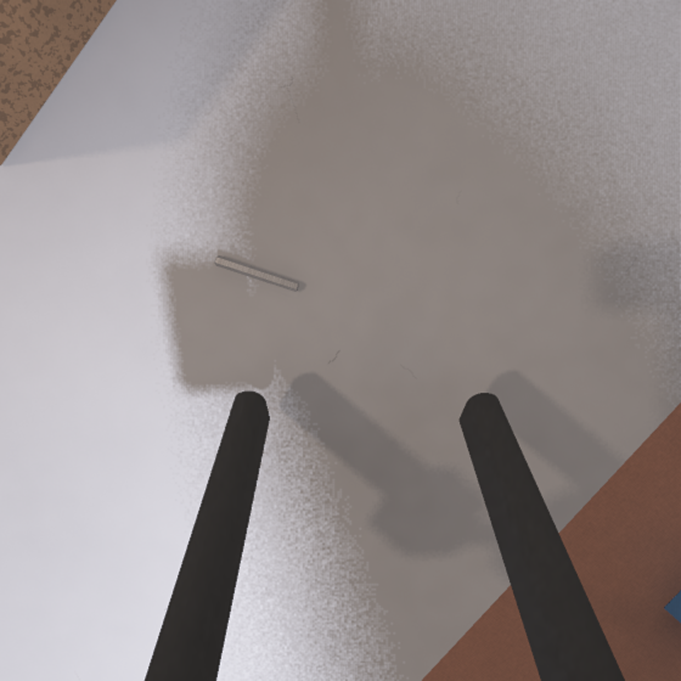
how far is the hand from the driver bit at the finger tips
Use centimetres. 7.7 centimeters.
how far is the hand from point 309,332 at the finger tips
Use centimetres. 4.5 centimeters.
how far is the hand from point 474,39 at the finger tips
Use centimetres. 17.1 centimeters.
